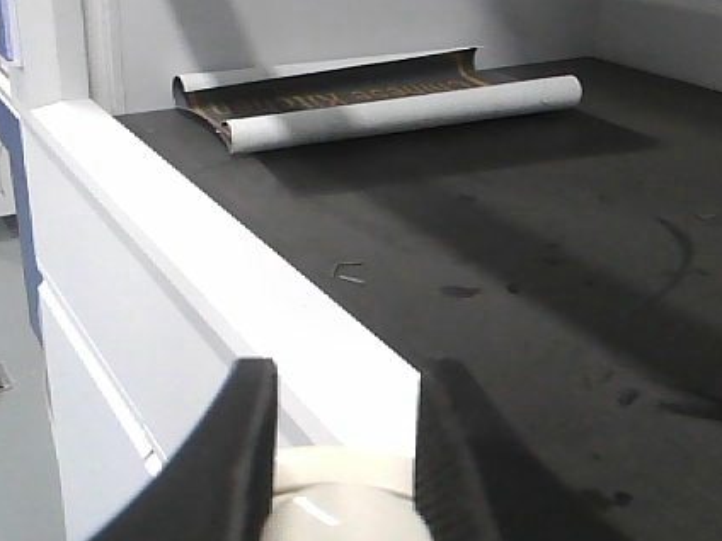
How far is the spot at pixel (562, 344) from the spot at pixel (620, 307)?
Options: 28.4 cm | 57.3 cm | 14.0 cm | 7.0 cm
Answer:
7.0 cm
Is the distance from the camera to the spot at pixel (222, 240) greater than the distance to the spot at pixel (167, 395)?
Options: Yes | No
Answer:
No
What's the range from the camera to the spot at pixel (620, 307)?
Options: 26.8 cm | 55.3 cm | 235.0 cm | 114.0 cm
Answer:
55.3 cm
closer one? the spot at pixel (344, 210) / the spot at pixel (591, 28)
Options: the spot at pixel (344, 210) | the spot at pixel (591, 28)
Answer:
the spot at pixel (344, 210)
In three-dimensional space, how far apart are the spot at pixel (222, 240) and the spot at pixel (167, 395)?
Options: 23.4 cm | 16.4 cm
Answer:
16.4 cm
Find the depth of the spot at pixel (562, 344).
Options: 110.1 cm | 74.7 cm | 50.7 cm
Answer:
50.7 cm
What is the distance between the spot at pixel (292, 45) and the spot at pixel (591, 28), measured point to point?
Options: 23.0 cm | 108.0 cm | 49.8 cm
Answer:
49.8 cm
